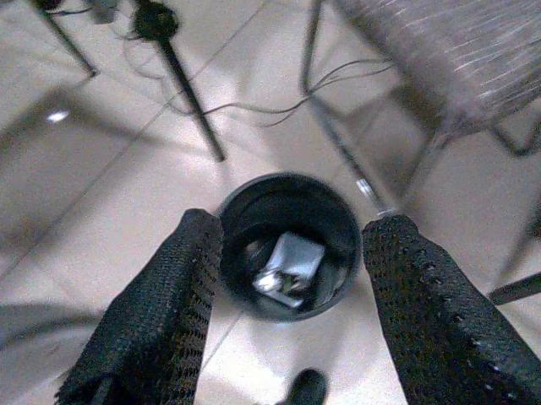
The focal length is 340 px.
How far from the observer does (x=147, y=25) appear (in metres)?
0.52

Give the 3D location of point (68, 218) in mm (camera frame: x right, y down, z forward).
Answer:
(-533, 56, 900)

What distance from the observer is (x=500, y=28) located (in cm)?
44.4

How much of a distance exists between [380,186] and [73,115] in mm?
912

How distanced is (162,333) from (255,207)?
597 mm

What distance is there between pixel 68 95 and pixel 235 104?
0.54m

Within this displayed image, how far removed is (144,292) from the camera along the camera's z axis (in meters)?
0.06

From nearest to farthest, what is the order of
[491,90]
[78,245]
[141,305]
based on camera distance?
[141,305]
[491,90]
[78,245]

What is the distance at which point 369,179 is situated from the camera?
2.761 feet

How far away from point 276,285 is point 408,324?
0.65 metres

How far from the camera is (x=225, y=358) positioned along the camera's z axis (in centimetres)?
72.7

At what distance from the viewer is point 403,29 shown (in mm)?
472

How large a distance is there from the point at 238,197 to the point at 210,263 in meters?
0.51

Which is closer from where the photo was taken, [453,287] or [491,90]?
[453,287]

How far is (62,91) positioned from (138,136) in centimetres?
33.5

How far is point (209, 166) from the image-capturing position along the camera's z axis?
910 millimetres

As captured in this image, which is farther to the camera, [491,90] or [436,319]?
[491,90]

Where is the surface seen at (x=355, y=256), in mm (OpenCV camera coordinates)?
(132, 92, 533)

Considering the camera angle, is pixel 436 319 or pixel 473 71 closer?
pixel 436 319

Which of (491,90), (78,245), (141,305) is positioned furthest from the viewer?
(78,245)

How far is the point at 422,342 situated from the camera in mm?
69

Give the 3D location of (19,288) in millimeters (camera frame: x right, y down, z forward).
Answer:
(-625, 228, 850)

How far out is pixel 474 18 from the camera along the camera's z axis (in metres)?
0.46
